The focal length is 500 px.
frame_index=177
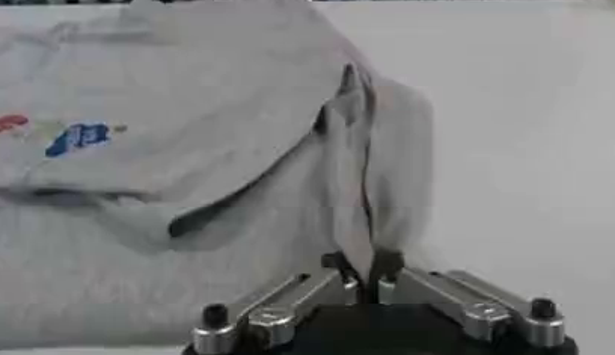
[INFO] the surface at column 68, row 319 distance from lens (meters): 0.22
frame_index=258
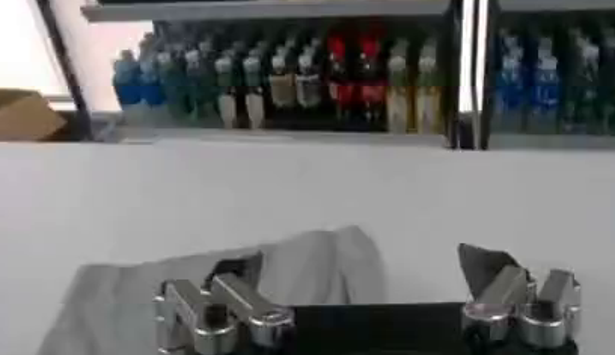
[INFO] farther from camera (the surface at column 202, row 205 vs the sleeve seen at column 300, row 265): surface at column 202, row 205
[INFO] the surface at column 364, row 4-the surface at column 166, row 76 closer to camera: surface at column 364, row 4
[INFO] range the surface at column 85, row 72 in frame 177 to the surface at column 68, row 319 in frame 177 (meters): 0.23
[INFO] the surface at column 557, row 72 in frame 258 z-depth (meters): 1.04
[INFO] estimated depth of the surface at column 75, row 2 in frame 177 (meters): 1.26
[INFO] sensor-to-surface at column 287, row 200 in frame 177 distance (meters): 0.26
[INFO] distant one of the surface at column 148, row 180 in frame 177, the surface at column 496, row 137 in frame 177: surface at column 496, row 137 in frame 177
